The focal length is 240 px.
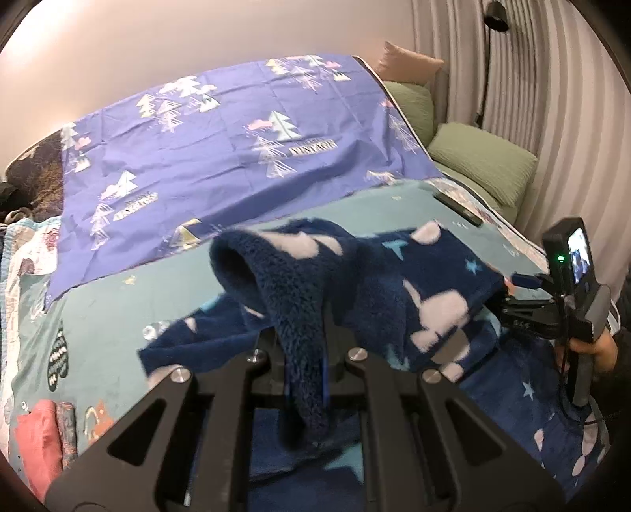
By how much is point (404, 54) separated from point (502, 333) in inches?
50.06

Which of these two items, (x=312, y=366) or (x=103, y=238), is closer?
(x=312, y=366)

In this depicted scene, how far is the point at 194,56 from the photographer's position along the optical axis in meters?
0.736

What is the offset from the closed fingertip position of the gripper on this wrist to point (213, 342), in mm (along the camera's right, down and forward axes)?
(-92, 61, 90)

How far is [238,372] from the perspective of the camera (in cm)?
6.7

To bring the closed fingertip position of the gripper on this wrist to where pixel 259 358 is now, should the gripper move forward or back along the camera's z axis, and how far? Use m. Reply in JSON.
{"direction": "back", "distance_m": 0.054}

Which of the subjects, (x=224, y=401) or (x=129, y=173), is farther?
(x=129, y=173)

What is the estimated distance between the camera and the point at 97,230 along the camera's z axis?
21.29 inches

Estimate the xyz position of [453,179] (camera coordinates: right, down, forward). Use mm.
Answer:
(577, -267, 782)

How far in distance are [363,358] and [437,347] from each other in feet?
0.533

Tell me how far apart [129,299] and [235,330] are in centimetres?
22.8

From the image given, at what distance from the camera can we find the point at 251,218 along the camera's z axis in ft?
1.925

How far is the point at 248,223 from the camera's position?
1.897 feet

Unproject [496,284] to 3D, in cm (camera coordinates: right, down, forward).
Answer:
(21.9, 4.1, 21.0)

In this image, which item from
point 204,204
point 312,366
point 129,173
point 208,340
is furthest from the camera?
point 129,173

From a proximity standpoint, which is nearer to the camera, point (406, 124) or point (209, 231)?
point (209, 231)

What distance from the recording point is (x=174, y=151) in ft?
2.269

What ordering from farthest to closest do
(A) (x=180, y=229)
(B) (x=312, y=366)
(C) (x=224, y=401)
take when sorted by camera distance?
(A) (x=180, y=229)
(B) (x=312, y=366)
(C) (x=224, y=401)

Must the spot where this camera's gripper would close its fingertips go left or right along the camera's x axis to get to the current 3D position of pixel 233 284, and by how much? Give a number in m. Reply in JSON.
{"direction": "left", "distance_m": 0.036}

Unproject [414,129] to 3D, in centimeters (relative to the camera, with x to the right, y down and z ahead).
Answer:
(55.1, -59.5, 101.8)

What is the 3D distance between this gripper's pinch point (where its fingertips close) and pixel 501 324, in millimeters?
240

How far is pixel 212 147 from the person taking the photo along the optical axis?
692 mm

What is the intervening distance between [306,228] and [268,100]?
0.726 metres

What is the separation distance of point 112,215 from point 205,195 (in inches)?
13.24

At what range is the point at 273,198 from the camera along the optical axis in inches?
24.44

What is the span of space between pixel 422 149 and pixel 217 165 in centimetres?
81.1

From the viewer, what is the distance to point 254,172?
655 mm
